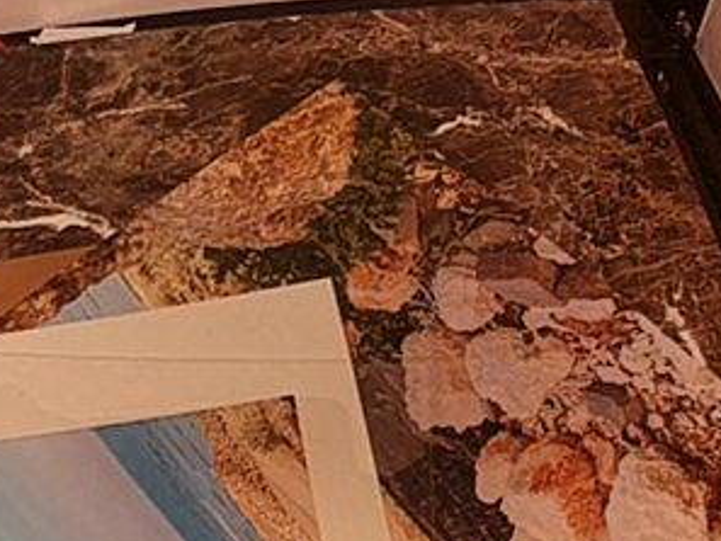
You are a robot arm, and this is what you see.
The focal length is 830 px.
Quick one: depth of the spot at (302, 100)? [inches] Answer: approx. 16.3 in
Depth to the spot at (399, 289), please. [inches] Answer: approx. 13.9 in
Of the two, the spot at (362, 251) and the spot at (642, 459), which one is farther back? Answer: the spot at (362, 251)
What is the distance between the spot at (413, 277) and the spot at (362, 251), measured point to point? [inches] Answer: approx. 1.0 in
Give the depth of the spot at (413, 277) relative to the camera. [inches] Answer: approx. 14.0 in
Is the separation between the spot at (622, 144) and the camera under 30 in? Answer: yes
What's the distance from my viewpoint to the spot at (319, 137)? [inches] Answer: approx. 15.5 in
